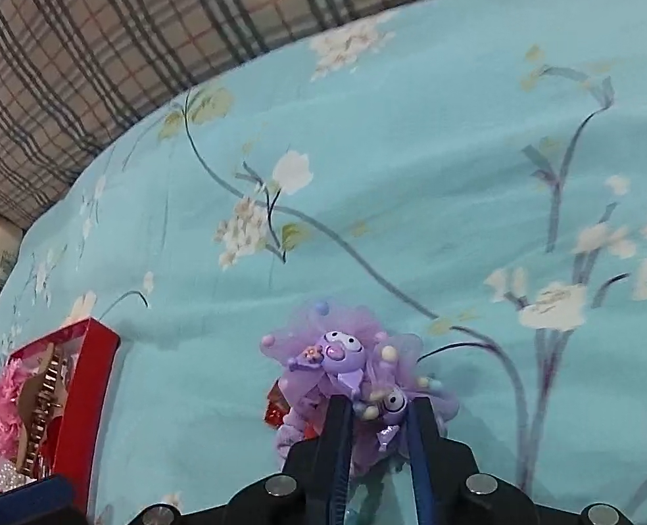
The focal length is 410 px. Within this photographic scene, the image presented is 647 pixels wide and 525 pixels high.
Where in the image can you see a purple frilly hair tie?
(350, 370)

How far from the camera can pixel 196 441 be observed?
0.184m

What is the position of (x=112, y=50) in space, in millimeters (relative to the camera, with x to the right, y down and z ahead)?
(-205, -203, 309)

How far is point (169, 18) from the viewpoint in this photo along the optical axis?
284 mm

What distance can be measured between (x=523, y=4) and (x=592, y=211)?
0.545 ft

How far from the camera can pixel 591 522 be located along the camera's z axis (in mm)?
54

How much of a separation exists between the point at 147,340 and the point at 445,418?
0.656 feet

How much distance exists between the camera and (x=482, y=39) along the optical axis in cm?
19.7

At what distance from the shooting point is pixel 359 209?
0.194 metres

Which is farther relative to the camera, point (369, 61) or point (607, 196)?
point (369, 61)

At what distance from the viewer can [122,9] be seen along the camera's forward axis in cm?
27.6

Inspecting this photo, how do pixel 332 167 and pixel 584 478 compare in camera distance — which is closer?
pixel 584 478

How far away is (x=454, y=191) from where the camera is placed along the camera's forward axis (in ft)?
0.536

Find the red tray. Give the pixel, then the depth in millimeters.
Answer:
(95, 378), 239 millimeters

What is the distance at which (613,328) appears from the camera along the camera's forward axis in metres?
0.102

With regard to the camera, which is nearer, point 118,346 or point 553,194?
point 553,194

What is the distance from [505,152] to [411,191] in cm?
4.6

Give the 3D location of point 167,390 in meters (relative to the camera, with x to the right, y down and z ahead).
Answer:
(-0.092, 0.071, 0.213)

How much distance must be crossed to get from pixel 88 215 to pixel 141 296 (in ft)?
0.528
